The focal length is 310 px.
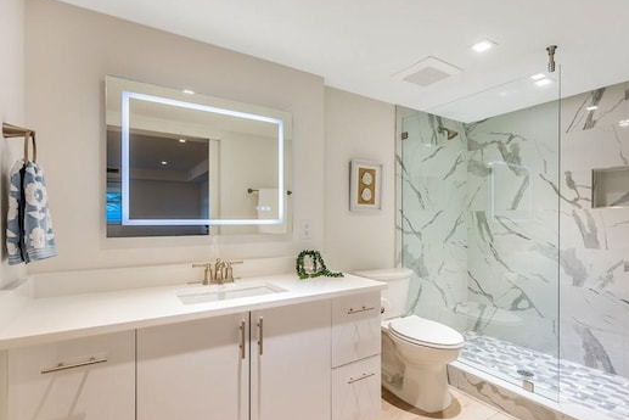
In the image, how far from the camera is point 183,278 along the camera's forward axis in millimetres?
1699

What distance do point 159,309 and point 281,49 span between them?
1574 mm

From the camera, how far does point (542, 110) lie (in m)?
2.54

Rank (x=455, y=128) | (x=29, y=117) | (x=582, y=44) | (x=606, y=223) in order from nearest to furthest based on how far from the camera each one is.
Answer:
1. (x=29, y=117)
2. (x=582, y=44)
3. (x=606, y=223)
4. (x=455, y=128)

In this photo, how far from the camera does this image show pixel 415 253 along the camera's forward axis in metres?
2.83

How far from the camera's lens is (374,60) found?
2011 millimetres

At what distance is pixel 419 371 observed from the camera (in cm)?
206

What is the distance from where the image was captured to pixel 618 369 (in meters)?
2.31

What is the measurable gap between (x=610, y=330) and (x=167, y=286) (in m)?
3.15

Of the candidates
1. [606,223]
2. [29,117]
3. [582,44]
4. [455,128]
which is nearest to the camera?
[29,117]

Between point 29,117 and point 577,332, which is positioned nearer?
point 29,117

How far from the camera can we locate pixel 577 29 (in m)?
1.69

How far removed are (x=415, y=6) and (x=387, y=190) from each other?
144 centimetres

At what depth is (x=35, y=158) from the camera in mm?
1309

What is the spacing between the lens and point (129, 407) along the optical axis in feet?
3.77

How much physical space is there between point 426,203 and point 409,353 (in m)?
1.39

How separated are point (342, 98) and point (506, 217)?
183cm

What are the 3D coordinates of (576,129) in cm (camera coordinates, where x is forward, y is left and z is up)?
(259, -214, 65)

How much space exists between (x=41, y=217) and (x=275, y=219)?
116 centimetres

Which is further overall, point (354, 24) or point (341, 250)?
point (341, 250)

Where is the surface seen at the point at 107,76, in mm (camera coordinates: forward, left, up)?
(1553, 1033, 664)

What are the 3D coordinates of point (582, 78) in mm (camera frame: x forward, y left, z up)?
(2283, -1923, 942)

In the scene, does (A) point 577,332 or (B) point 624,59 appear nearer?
(B) point 624,59
